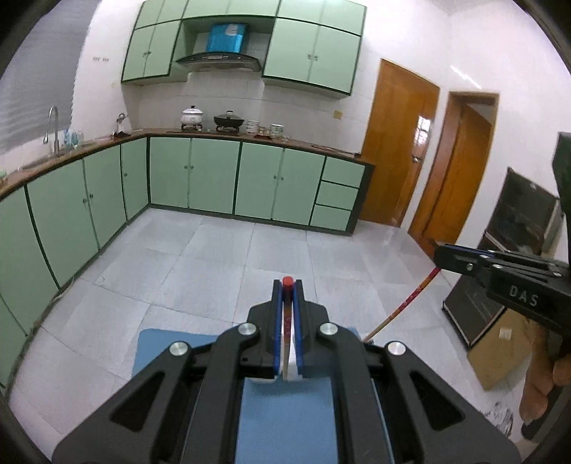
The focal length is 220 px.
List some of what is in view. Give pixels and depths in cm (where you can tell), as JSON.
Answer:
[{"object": "grey tiled floor", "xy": [214, 257], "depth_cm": 155.0}, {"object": "red-tipped chopstick", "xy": [287, 282]}, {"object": "blue mat", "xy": [286, 421], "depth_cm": 31.9}]

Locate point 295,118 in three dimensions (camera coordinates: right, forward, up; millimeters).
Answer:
(94, 2135, 1243)

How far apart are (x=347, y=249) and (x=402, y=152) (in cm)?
145.3

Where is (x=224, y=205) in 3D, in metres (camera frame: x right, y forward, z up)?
(-0.599, 2.033, 0.279)

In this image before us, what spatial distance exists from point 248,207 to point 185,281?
1.00 meters

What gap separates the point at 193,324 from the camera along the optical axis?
3.340 feet

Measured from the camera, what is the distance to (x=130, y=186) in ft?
5.13

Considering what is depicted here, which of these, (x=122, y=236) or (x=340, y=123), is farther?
(x=340, y=123)

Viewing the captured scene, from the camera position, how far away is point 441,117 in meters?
1.96

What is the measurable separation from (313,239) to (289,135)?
1.16 meters

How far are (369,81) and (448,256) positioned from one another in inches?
101.84

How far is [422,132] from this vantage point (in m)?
2.15

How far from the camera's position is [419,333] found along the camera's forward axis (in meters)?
1.19

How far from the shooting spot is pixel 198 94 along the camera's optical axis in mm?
1943

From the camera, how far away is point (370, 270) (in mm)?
1770

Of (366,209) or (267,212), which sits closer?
(267,212)

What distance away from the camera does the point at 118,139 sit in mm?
1269

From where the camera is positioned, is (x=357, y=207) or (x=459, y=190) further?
(x=459, y=190)
